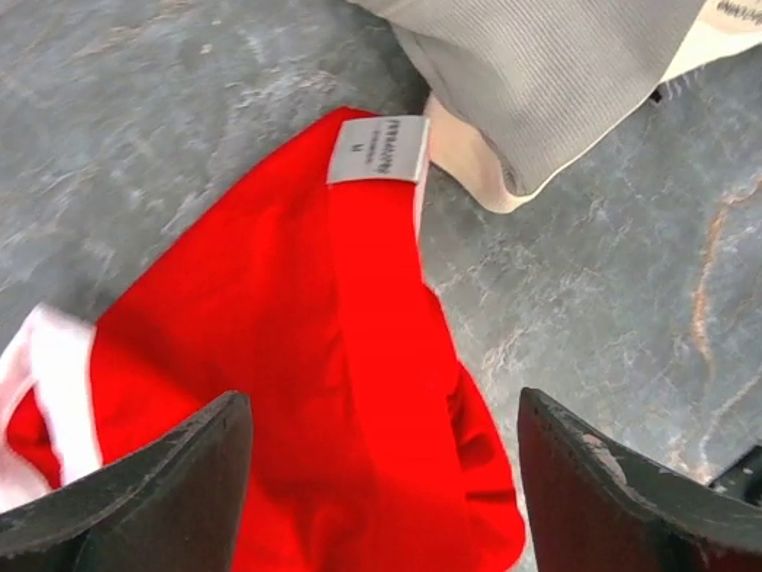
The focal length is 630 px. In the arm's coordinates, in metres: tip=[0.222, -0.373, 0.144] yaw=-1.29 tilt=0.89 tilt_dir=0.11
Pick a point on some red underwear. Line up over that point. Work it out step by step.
Red underwear: at (346, 384)
Spot straight below the gripper: (333, 372)
Error right in the picture ≈ 0.005 m
Error up in the picture ≈ -0.005 m
Picture right, in the arm's axes = (cos(yaw), sin(yaw)) = (cos(-1.29), sin(-1.29)) = (0.277, -0.961)
Picture up, in the arm's axes = (-sin(yaw), cos(yaw)) = (0.961, 0.277)
Move = error right · picture right + error up · picture up = 0.005 · (0.277, -0.961) + (-0.005) · (0.961, 0.277) = (-0.003, -0.006) m
Goal = tip + move = (0.222, -0.373) + (-0.003, -0.006) = (0.219, -0.379) m
Distance to move = √((-0.003)² + (-0.006)²) = 0.007 m
Lined up already (within 0.02 m)? 0.007 < 0.02, so yes
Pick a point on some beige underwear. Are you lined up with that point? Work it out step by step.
Beige underwear: at (551, 63)
Spot straight below the gripper: (333, 372)
Error right in the picture ≈ 0.080 m
Error up in the picture ≈ 0.116 m
Picture right, in the arm's axes = (cos(yaw), sin(yaw)) = (cos(-1.29), sin(-1.29)) = (0.277, -0.961)
Picture up, in the arm's axes = (-sin(yaw), cos(yaw)) = (0.961, 0.277)
Move = error right · picture right + error up · picture up = 0.080 · (0.277, -0.961) + 0.116 · (0.961, 0.277) = (0.134, -0.045) m
Goal = tip + move = (0.222, -0.373) + (0.134, -0.045) = (0.356, -0.418) m
Distance to move = √(0.134² + (-0.045)²) = 0.141 m
Lined up (within 0.02 m)? 0.141 ≥ 0.02, so no
